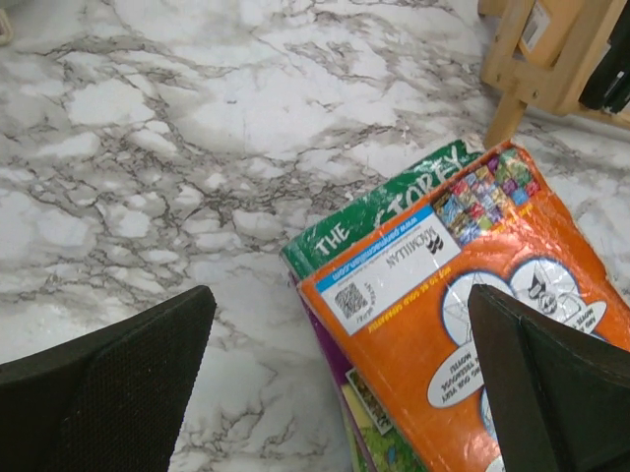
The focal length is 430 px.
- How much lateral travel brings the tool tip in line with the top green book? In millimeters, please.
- 5 millimeters to the right.
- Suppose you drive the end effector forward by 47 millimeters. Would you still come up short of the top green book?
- Yes.
